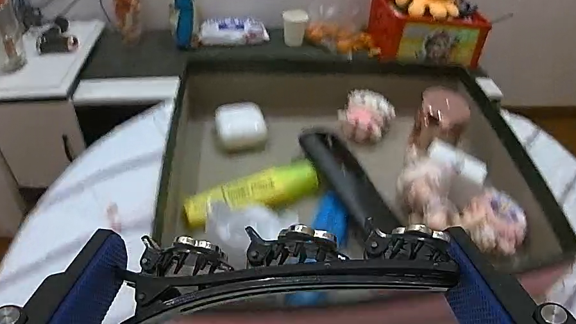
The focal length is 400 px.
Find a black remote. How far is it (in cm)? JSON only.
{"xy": [347, 178], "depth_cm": 28.7}
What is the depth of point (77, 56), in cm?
97.2
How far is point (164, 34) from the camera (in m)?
1.151
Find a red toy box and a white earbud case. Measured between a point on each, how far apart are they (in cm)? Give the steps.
Red toy box: pixel (430, 30), depth ≈ 101.3 cm
White earbud case: pixel (239, 126), depth ≈ 33.4 cm
Difference across the image ≈ 52.3 cm
Depth difference = 101.3 − 33.4 = 67.9 cm
Straight-line distance = √(difference across the image² + depth difference²) = √(52.3² + 67.9²) = 85.7 cm
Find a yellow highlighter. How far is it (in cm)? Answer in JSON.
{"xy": [251, 190], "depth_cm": 28.7}
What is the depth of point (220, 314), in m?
0.182
